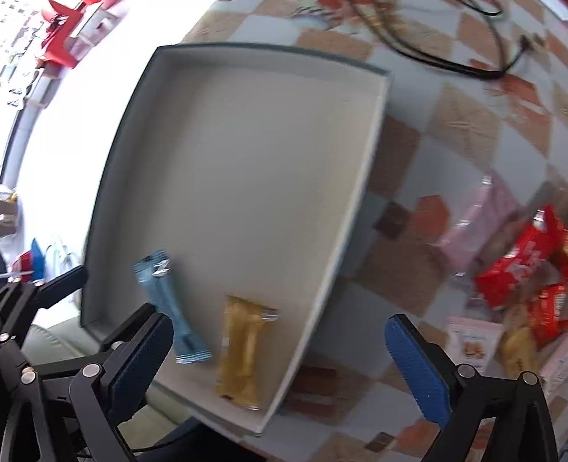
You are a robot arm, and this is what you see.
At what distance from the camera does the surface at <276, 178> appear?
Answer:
~18.2 cm
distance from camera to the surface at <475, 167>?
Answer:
~16.6 cm
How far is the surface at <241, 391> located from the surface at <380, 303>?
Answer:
~13.1 cm
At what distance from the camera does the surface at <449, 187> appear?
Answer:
~17.2 cm
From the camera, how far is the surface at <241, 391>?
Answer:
~17.9 cm
